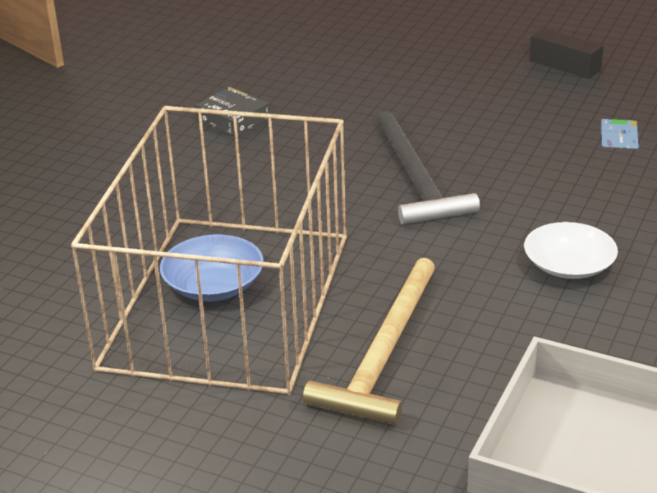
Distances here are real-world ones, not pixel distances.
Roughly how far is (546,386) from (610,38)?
0.957 metres

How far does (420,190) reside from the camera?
5.883 feet

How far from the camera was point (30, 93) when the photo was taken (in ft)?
6.932

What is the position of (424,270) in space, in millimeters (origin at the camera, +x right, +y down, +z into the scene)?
(124, 31, 1618)

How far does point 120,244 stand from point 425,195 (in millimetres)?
430

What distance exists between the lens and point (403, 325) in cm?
154.0

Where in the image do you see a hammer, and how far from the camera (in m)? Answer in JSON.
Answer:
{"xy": [423, 181], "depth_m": 1.795}

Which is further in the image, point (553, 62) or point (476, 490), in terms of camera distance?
point (553, 62)

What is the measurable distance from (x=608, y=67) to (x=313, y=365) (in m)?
0.903

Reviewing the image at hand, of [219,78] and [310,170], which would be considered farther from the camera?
[219,78]

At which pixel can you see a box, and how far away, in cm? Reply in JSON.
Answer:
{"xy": [235, 103], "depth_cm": 200.0}

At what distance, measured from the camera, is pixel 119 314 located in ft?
5.166

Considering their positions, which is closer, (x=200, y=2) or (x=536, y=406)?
(x=536, y=406)

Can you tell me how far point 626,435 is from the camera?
138.6 centimetres

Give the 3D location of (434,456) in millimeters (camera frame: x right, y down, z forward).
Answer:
(116, 228, 1373)

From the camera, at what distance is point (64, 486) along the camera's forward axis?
4.440 ft

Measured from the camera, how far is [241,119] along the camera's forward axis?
196.3 centimetres

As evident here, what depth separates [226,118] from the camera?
1965 mm

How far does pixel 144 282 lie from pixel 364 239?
303 millimetres
